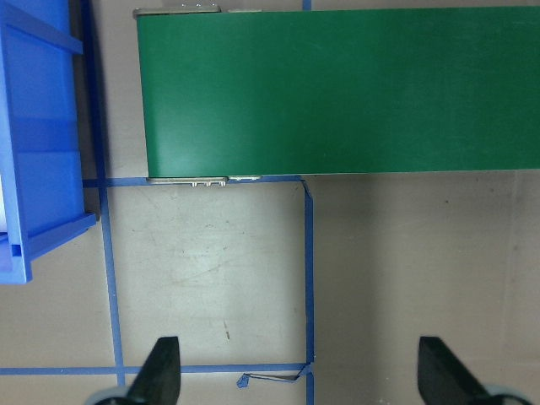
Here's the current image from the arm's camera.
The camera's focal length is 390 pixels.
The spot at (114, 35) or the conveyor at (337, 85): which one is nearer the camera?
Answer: conveyor at (337, 85)
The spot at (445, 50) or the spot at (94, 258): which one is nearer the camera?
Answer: spot at (445, 50)
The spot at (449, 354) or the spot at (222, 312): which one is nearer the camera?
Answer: spot at (449, 354)
